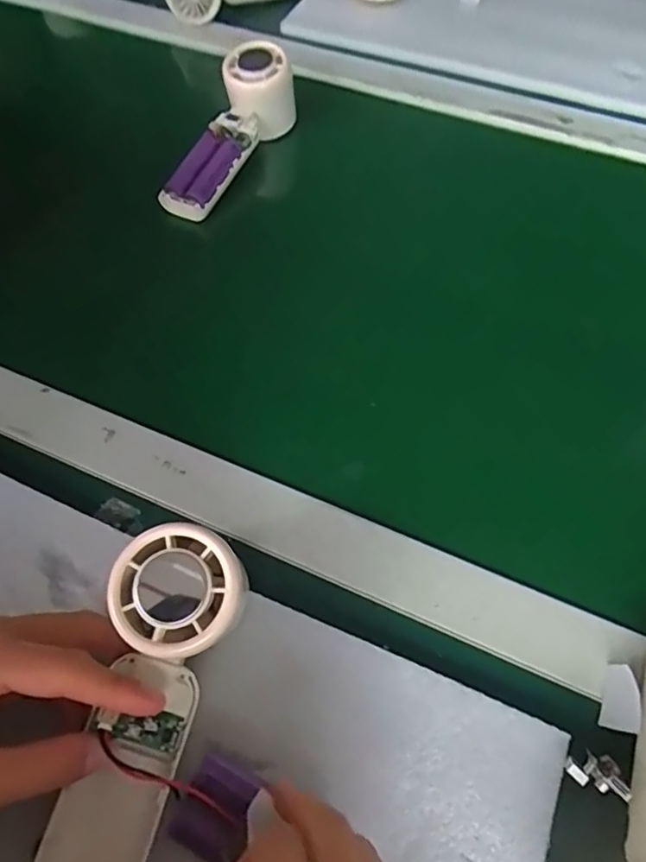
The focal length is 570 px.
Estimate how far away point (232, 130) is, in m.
0.45
